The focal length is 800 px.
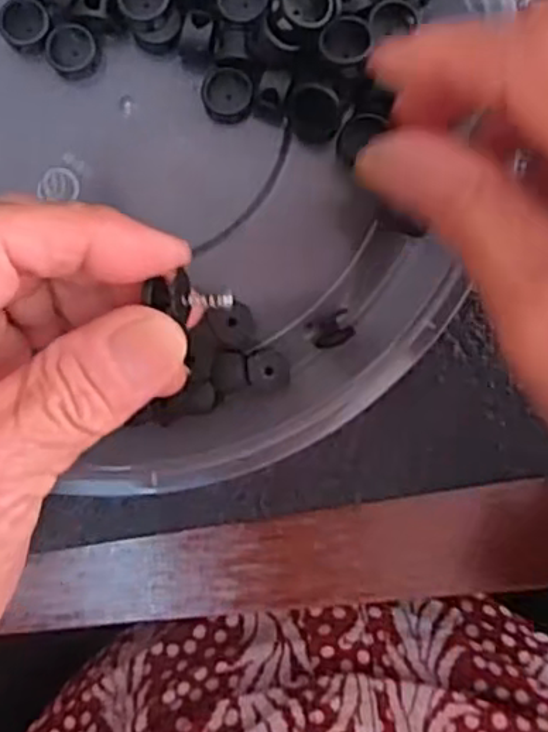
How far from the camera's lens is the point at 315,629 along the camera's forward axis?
1.126 ft

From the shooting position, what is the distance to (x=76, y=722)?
0.357 metres

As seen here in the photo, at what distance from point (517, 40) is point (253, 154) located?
122mm

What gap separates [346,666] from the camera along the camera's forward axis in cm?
33.9

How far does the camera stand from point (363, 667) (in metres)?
0.337

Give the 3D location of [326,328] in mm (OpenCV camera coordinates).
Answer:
(16, -14, 263)

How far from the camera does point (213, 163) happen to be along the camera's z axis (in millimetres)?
265

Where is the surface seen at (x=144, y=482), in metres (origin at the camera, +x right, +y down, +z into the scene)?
(-0.037, 0.030, 0.232)

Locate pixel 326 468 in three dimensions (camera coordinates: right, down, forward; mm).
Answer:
(16, 30, 272)

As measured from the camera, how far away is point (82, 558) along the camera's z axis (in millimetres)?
276

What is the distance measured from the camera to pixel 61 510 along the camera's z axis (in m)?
0.268

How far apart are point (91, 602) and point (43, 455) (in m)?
0.120

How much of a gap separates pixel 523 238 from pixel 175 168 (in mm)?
132

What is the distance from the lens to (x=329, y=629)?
34.2cm

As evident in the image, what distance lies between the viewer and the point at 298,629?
13.54 inches

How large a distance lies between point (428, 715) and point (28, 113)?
0.833 ft
